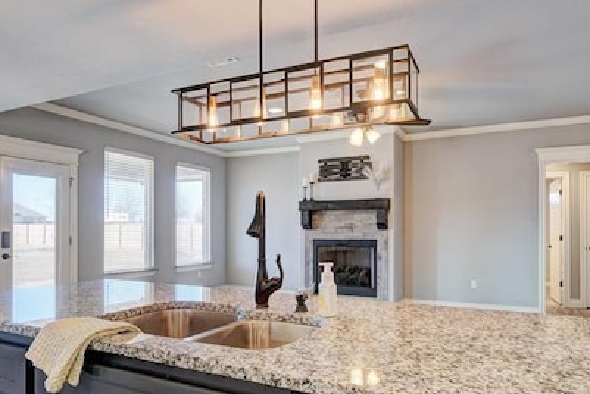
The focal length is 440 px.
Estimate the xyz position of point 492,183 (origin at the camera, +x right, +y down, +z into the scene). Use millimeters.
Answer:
(2625, -169, 5851)

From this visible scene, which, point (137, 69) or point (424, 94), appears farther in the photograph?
point (424, 94)

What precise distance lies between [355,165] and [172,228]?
9.33 ft

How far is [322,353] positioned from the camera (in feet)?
3.86

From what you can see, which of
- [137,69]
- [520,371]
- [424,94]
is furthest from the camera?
[424,94]

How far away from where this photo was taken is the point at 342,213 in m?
6.06

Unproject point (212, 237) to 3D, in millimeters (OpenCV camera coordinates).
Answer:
(-1378, 702, 7426)

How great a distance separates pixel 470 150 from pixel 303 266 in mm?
2793

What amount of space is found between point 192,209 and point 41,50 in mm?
4276

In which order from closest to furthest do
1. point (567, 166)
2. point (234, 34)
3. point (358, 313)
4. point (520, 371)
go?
point (520, 371) < point (358, 313) < point (234, 34) < point (567, 166)

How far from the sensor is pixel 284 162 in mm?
7324

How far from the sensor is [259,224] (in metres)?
1.99

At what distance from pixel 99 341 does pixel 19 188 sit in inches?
168

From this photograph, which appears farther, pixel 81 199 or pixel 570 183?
pixel 570 183

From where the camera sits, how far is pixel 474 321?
1.57 m

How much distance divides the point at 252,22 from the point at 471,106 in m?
3.24

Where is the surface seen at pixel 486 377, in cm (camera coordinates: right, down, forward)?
(44, 41, 97)

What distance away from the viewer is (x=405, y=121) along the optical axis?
203 centimetres

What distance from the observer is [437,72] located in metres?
3.94

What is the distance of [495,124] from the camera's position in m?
5.79

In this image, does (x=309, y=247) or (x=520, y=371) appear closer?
(x=520, y=371)

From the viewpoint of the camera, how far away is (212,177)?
7.51 m

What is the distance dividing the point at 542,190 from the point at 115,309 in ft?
17.6
